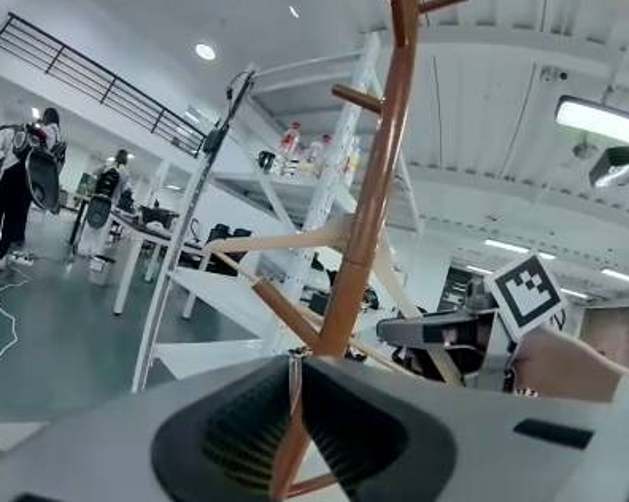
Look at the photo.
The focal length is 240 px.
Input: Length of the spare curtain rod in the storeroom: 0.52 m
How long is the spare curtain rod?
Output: The spare curtain rod is 0.52 m long.
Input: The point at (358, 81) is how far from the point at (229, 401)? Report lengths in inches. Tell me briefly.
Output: Approximately 30.2 inches.
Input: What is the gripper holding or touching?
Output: It doesn't clearly seem to be holding anything, though its fingers are right by the brown stand.
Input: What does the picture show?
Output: A gripper is in front of a brown coat stand with a hanger on it, in a large white room with metal shelves and desks.
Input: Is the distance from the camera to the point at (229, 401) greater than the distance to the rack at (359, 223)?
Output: no
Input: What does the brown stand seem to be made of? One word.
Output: Wood
